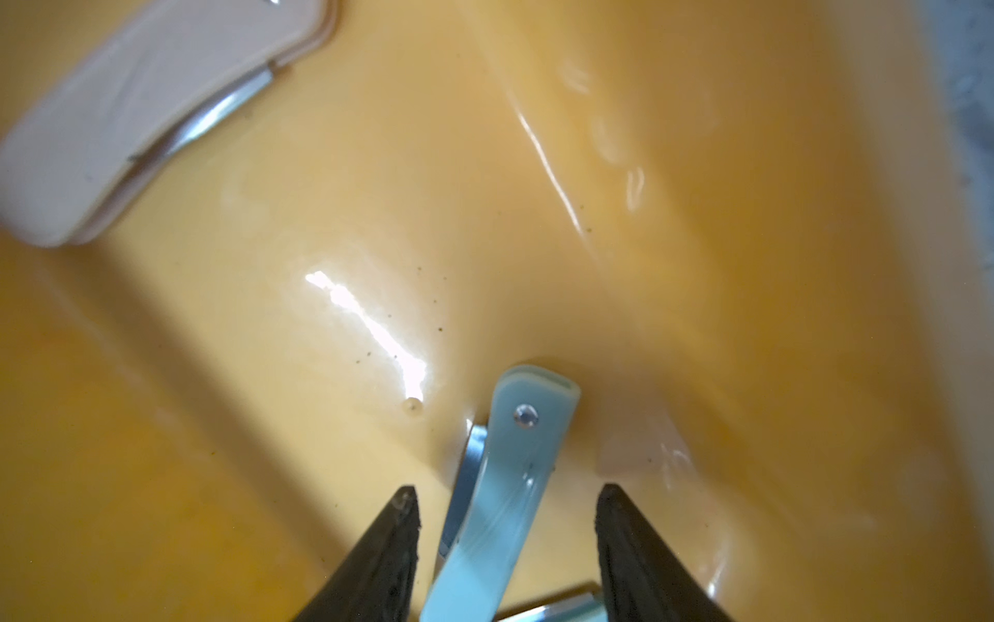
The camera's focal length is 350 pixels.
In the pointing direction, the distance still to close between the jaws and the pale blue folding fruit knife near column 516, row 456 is 8 mm.
